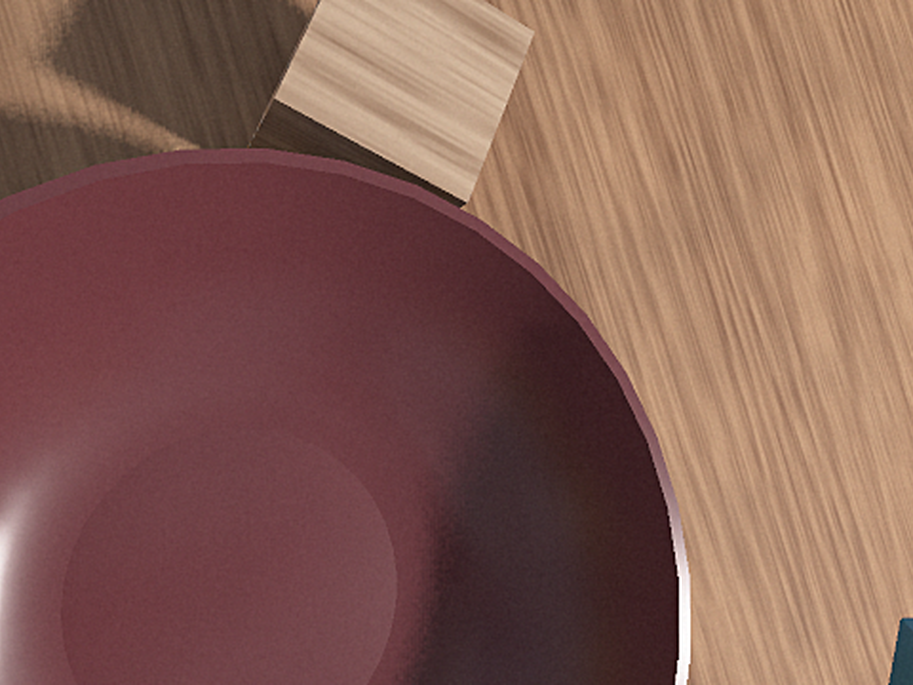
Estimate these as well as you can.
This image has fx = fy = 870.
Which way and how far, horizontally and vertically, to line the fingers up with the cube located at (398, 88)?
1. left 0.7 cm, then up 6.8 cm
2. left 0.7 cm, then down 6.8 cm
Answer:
1
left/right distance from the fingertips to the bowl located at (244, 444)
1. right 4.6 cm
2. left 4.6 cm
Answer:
2
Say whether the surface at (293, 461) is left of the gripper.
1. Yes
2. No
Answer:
1
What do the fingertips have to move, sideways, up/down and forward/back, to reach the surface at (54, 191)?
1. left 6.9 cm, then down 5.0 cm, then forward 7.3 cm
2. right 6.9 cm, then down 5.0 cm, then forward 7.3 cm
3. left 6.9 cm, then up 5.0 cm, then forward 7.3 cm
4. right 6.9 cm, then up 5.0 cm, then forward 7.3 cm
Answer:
3
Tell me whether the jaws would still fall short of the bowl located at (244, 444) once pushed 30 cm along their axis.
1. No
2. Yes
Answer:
1
